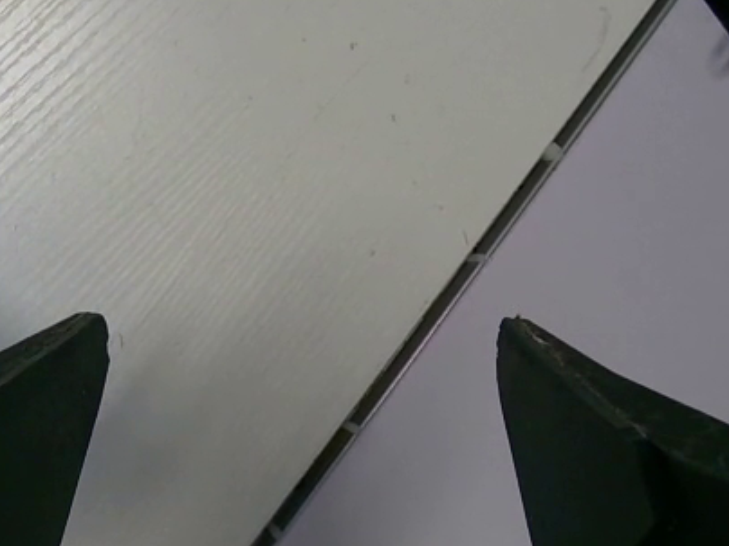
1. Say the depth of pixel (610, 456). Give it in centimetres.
That's 9.3 centimetres.
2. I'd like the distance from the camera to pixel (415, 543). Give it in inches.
The camera is 12.5 inches from pixel (415, 543).
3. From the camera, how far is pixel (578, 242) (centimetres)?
Roughly 34.8 centimetres from the viewpoint.
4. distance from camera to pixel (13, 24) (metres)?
About 0.247 metres from the camera.
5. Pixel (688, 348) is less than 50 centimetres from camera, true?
yes
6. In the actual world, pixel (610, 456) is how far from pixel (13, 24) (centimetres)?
The distance is about 24.9 centimetres.
